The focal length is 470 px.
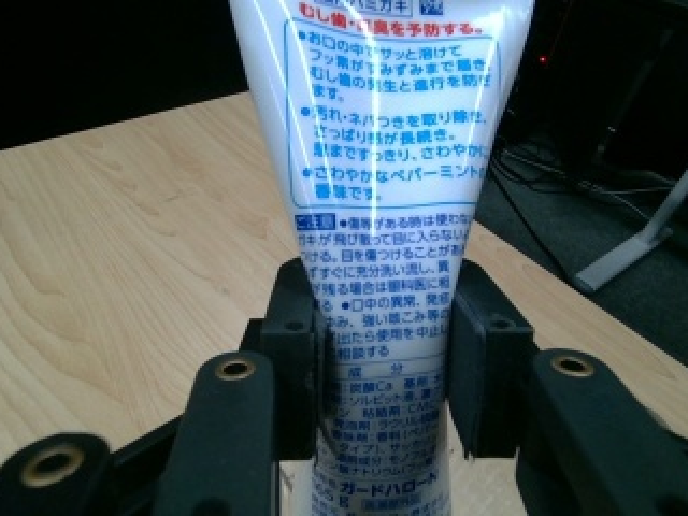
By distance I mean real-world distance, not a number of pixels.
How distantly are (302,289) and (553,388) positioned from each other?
0.145 feet

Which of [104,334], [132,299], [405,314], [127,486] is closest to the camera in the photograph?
[127,486]

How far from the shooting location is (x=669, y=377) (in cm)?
34.1

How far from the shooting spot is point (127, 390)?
29.1 cm

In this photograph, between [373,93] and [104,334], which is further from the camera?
[104,334]

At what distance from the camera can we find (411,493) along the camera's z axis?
89 mm

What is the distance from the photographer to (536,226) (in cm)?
143.8

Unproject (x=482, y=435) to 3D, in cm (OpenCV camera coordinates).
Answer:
(2.2, 2.9, 7.6)

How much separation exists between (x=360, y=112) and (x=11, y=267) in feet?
1.232

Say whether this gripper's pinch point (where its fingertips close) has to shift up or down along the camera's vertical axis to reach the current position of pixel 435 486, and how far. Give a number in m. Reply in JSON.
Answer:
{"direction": "down", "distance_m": 0.039}

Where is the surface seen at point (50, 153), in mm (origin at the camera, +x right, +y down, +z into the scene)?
(-292, -104, 458)

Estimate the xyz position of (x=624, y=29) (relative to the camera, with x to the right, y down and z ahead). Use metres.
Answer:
(0.848, -0.693, 1.410)

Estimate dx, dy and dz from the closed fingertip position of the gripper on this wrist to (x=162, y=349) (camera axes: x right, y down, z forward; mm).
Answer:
(-131, 55, 202)

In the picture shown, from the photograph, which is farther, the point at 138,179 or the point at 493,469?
the point at 138,179

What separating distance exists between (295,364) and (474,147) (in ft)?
0.153

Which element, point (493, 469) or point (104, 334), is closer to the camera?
point (493, 469)

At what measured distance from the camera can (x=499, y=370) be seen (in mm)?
73

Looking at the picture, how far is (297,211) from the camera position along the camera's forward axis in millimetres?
80

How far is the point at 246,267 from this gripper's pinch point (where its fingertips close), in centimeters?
27.8

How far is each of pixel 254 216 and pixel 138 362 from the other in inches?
6.63

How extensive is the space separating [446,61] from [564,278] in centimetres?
135.2

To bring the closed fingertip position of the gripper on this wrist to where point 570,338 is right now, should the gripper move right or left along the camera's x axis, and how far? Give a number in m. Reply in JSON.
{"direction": "right", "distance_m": 0.166}

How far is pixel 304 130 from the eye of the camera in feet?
0.256

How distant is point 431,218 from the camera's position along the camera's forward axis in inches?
3.11

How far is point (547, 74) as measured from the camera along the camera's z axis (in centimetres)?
167.7

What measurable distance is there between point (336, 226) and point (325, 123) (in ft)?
0.056

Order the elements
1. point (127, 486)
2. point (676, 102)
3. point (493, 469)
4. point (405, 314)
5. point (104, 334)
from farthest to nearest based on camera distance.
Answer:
point (676, 102) > point (104, 334) > point (493, 469) > point (405, 314) > point (127, 486)
